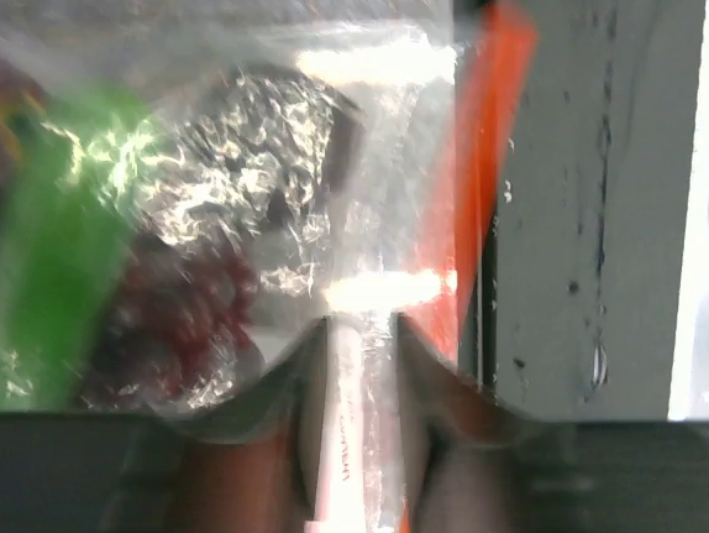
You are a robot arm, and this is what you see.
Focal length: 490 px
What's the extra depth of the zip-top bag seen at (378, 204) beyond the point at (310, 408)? ~135 millimetres
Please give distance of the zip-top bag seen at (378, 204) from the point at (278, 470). ~178 millimetres
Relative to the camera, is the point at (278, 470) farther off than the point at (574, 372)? No
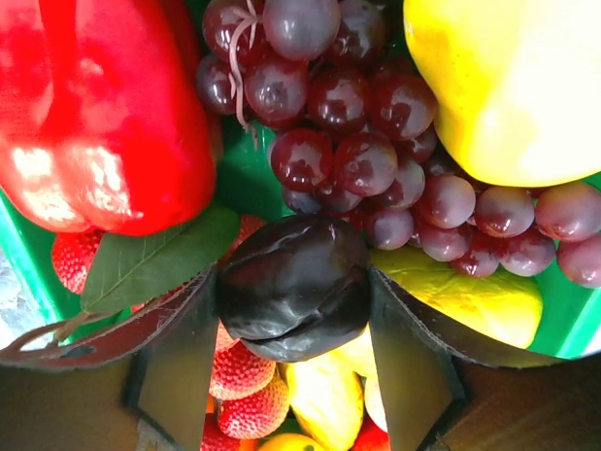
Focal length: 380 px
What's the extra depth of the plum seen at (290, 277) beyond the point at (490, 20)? ~25 millimetres
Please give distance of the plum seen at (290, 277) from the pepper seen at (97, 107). ~76 millimetres
